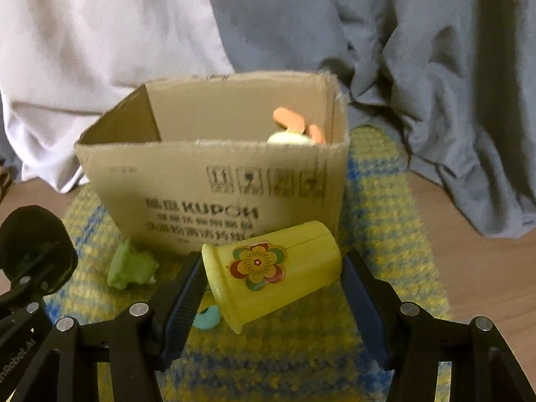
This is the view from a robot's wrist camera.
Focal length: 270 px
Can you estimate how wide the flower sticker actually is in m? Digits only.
0.020
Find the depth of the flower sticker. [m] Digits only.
0.103
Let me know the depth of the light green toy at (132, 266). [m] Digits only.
0.242
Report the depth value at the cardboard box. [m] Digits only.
0.183
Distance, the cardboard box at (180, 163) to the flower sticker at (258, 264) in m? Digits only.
0.110
